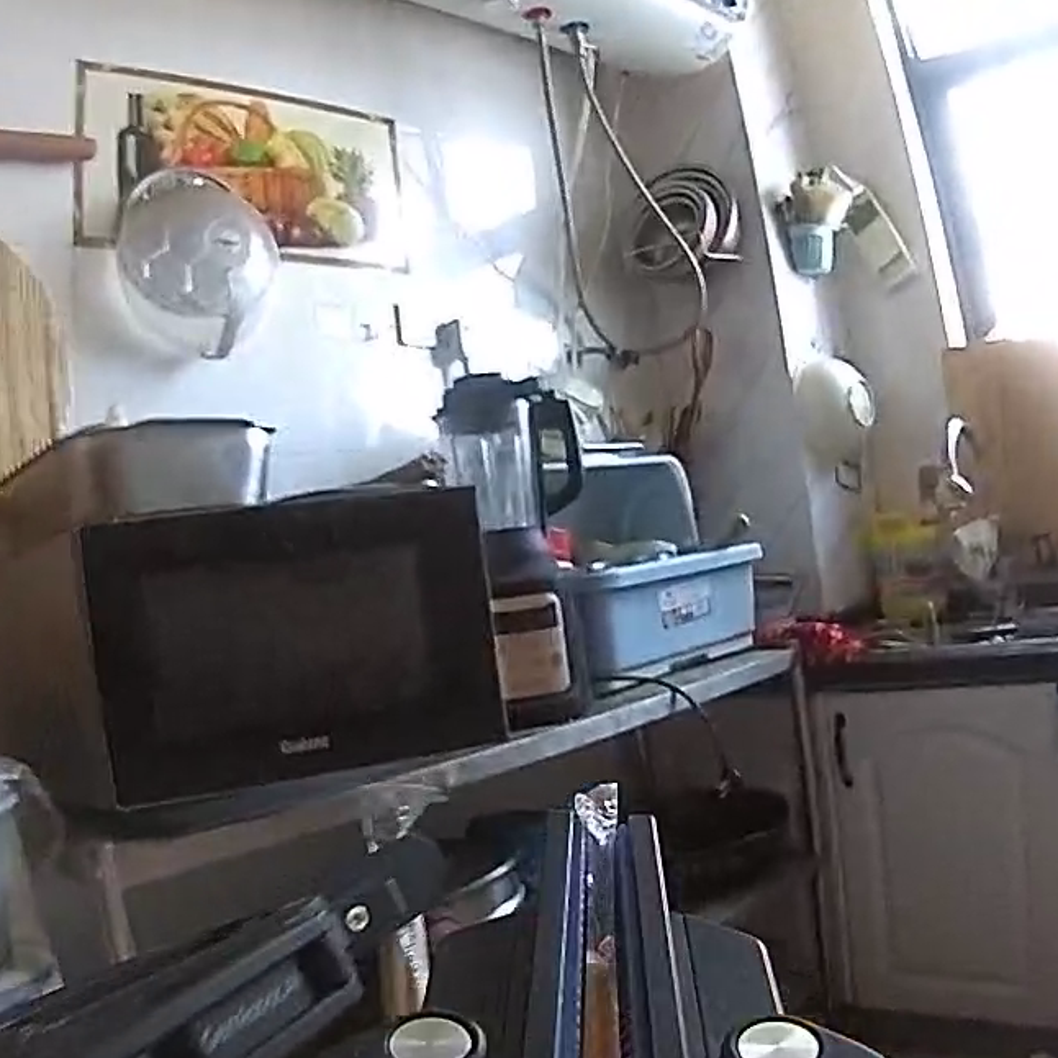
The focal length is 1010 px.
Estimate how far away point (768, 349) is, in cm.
190.1
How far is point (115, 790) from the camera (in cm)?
80.6
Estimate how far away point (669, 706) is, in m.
1.337
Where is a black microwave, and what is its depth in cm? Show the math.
Location: (228, 649)
Opposite edges: (222, 508), (265, 787)
Span in pixels = √((265 - 222)² + (787 - 508)²) = 282 px
Real span ≈ 25.4 cm
Depth = focal length · real span / span in pixels = 1010 · 25.4 / 282 = 91.0 cm
